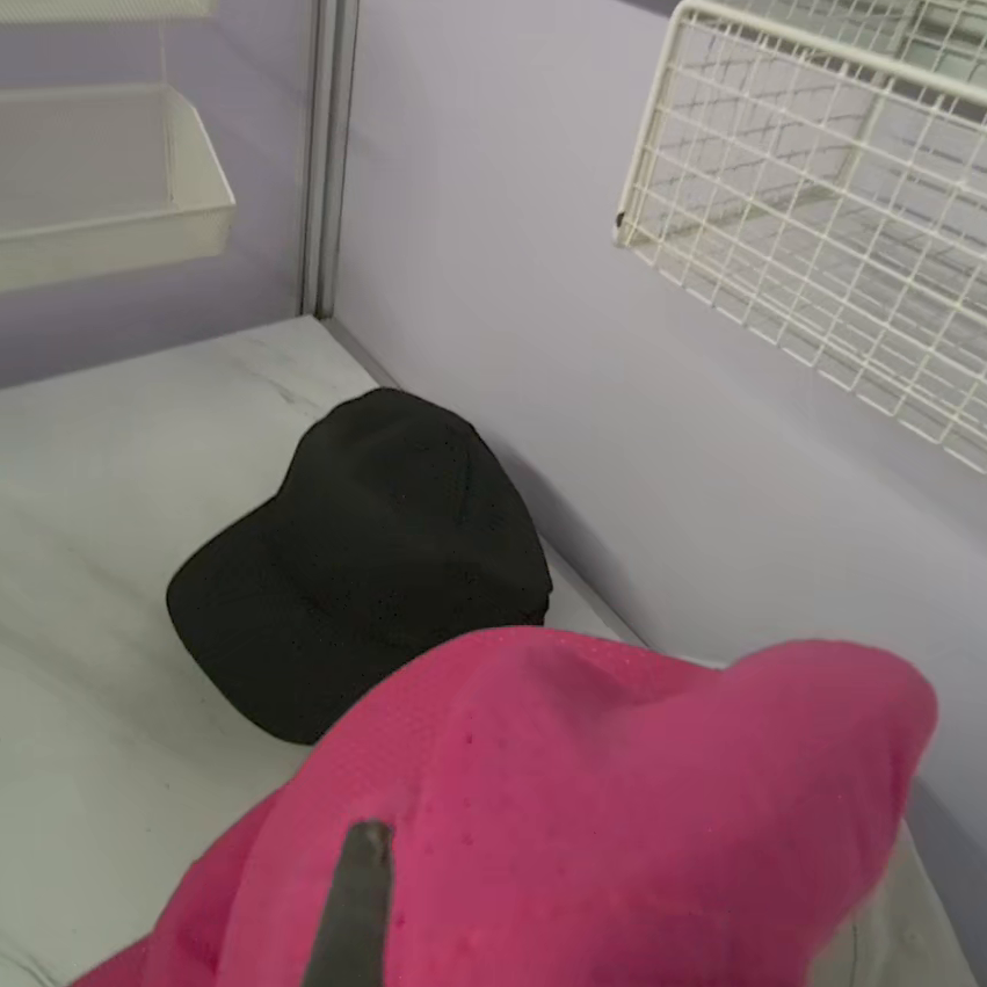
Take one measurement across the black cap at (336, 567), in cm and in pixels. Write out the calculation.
Actual span ≈ 22.0 cm
Opposite edges: (186, 647), (507, 478)
Apparent span = sqrt((507 - 186)^2 + (647 - 478)^2) = 363 px
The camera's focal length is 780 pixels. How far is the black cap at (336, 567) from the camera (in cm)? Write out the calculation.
Depth = focal length * actual span / apparent span = 780 * 22.0 / 363 = 47.3 cm
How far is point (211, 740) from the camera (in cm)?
46.4
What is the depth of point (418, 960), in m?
0.072
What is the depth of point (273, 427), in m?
0.694
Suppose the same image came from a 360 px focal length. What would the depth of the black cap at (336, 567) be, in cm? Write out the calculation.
Depth = focal length * actual span / apparent span = 360 * 22.0 / 363 = 21.8 cm
